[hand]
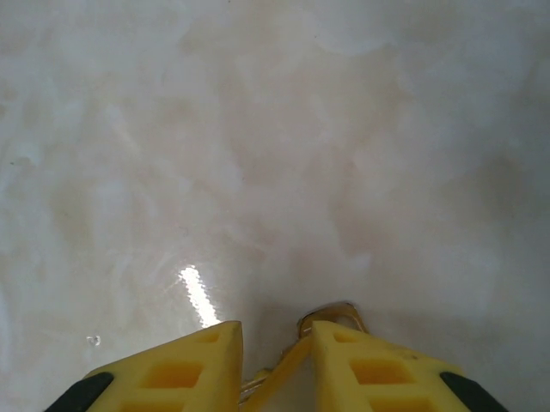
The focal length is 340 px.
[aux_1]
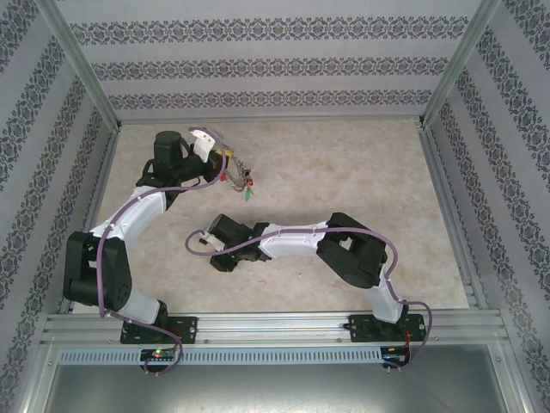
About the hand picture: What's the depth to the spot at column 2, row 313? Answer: 122 millimeters
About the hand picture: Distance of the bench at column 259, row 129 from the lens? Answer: 110 millimeters
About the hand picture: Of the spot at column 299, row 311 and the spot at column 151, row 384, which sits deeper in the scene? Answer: the spot at column 299, row 311
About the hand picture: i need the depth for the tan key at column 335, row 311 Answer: 99 millimeters
